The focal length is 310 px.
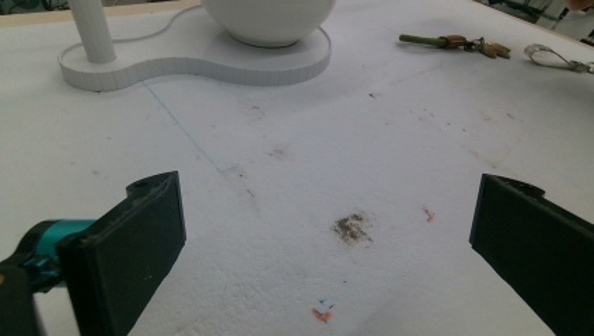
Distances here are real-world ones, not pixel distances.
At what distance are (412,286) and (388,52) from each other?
296 millimetres

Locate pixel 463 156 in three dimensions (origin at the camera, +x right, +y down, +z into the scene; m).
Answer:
(0.135, -0.010, 0.248)

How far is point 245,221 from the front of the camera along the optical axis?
174 millimetres

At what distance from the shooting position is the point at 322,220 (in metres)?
0.18

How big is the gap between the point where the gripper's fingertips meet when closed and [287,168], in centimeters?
9.6

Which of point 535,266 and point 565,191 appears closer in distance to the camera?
point 535,266

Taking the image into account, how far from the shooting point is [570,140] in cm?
29.0

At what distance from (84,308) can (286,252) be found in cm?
11.6

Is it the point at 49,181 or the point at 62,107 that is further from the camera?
the point at 62,107

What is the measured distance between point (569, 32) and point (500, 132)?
2.27 m

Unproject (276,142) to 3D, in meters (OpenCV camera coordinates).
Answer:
(-0.015, -0.019, 0.225)

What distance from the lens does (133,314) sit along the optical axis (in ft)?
0.21

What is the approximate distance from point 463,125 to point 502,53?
22.3 cm

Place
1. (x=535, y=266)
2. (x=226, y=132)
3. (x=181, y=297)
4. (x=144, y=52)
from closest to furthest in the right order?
(x=535, y=266), (x=181, y=297), (x=226, y=132), (x=144, y=52)

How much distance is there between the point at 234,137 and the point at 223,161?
0.03 m

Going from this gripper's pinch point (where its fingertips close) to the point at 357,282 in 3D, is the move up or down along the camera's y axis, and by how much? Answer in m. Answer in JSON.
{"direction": "down", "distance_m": 0.052}

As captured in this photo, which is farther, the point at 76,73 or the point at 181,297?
the point at 76,73

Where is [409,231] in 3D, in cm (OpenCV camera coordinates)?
(6.9, 3.9, 18.6)

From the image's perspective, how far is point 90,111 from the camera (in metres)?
0.22

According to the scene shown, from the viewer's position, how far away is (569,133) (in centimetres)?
29.9

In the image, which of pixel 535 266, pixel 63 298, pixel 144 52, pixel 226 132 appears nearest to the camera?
pixel 535 266

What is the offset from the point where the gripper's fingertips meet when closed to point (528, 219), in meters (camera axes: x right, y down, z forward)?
(0.049, 0.006, -0.037)

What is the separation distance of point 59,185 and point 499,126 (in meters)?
0.35

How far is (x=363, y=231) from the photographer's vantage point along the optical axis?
18.1cm

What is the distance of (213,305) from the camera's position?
14.0 centimetres

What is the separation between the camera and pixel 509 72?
38.5cm

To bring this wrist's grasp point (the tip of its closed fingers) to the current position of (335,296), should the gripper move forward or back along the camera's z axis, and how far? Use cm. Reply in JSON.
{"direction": "forward", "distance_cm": 3.8}
